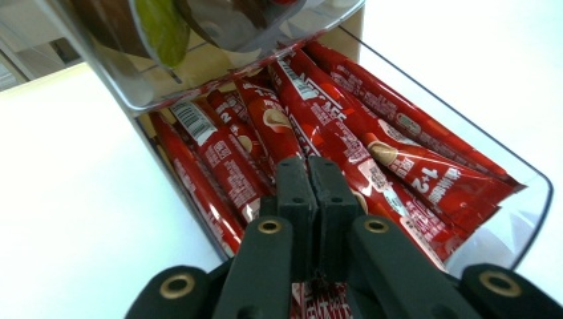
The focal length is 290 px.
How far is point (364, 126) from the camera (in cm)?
14.3
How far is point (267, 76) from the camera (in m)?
0.165
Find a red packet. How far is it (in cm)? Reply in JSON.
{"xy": [215, 209], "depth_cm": 11.6}
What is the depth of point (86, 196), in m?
0.221
